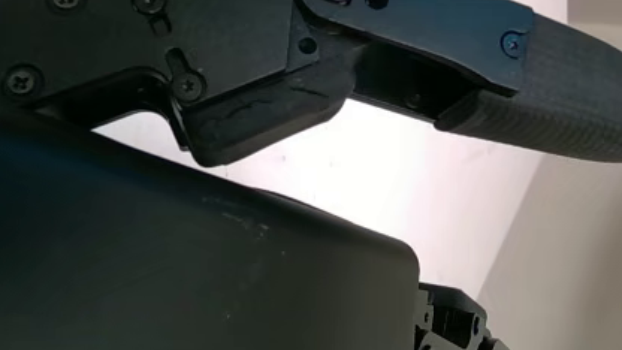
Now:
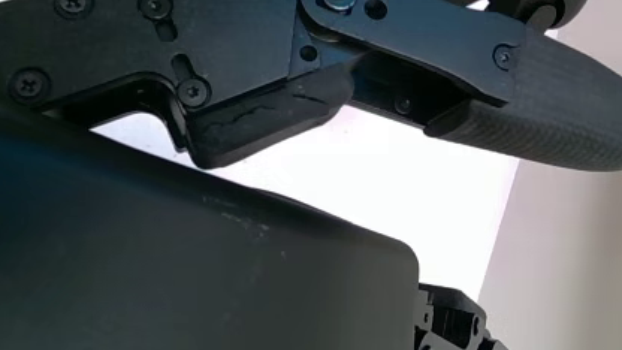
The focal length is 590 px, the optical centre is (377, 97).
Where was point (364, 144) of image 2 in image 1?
[356, 185]
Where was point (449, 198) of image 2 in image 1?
[438, 254]
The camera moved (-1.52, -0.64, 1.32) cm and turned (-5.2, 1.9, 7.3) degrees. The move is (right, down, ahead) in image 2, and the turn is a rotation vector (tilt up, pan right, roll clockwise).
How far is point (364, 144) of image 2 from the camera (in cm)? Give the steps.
In image 1: (356, 185)
Lens distortion: small
Corrected for the turn = (356, 185) rotated by (5.2, -1.9, -7.3) degrees = (345, 134)
Disparity in x = 345 - 364 = -19 px
Pixels from centre = 345 - 377 = -32 px
Depth = (focal length * move right - pixels from centre * move ahead) / disparity = (590 * (-1.52) - (-32) * 1.32) / (-19) = (-896.8 - (-42.24)) / (-19) = -854.56 / (-19) = 45.0 cm
